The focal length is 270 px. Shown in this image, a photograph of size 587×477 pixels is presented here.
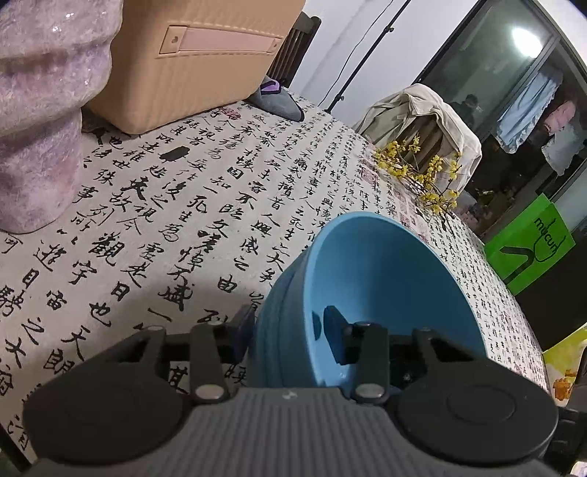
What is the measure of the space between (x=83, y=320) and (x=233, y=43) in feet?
1.112

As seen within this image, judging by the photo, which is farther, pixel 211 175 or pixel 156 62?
pixel 211 175

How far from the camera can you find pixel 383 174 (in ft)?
1.911

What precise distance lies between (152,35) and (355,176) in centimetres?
40.6

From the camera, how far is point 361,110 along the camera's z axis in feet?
5.447

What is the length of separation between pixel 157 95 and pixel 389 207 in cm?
41.6

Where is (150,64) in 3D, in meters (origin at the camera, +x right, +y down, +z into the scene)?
(-0.129, -0.166, 0.187)

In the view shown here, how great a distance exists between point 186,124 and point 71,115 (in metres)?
0.209

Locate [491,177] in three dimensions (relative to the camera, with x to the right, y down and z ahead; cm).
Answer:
(268.3, -90.1, 285.2)

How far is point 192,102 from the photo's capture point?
0.994 ft

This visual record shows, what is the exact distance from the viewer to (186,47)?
210mm

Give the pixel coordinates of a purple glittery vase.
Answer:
(40, 110)

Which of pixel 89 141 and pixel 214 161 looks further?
pixel 214 161

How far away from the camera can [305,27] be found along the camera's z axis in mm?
812

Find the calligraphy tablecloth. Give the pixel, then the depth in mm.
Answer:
(183, 206), 247 mm

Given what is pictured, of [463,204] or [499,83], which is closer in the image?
[499,83]

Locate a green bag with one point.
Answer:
(532, 245)

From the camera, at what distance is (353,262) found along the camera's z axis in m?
0.182

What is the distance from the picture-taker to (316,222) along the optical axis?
0.333m

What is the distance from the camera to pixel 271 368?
0.096m
